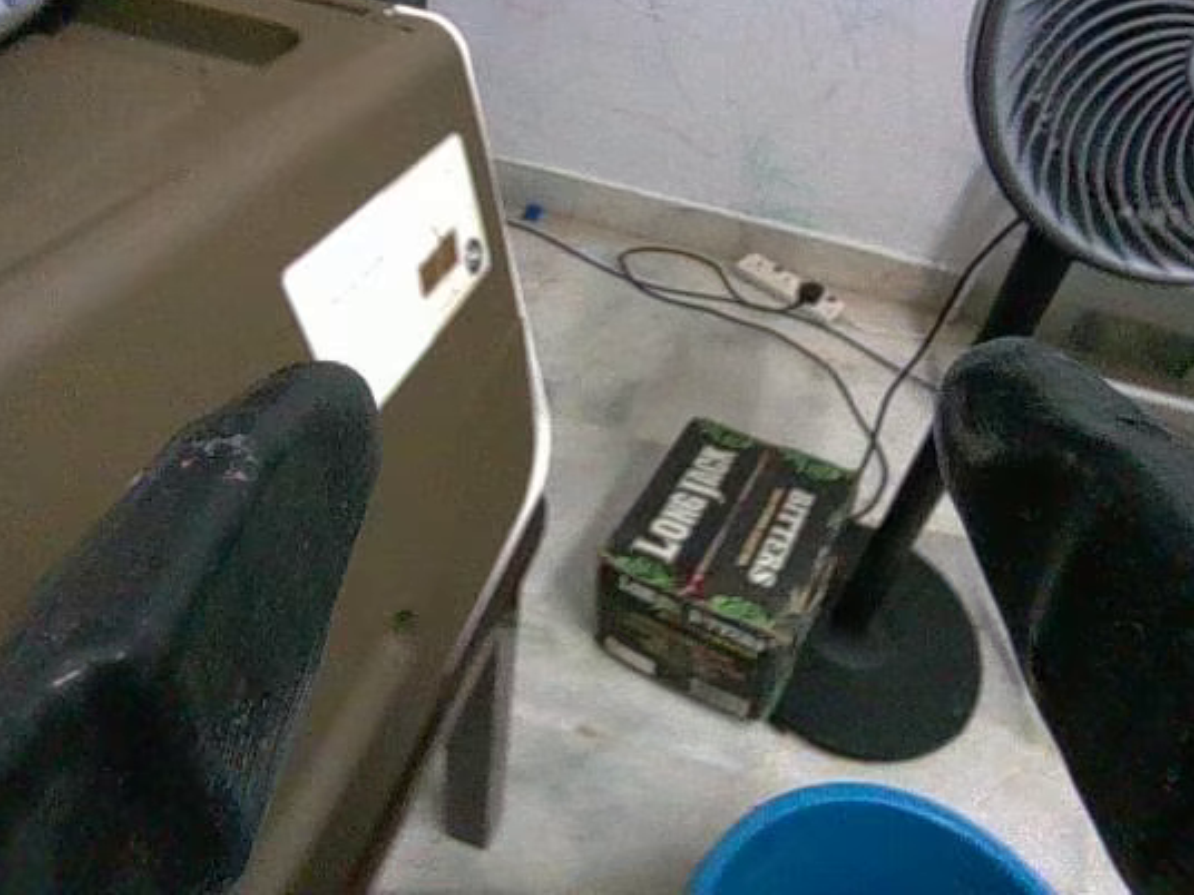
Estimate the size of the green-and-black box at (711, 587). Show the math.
True size: about 26.0 cm
Endpoints: (660, 677), (790, 451)
Size in the image = sqrt((790 - 660)^2 + (677 - 451)^2) = 261 px
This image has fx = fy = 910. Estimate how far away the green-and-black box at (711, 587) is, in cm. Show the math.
Depth = focal length * true size / size in the image = 910 * 26.0 / 261 = 90.7 cm
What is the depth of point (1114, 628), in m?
0.07
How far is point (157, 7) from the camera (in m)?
0.29
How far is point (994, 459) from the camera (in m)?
0.09
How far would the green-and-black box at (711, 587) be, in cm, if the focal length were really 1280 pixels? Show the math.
Depth = focal length * true size / size in the image = 1280 * 26.0 / 261 = 127.5 cm
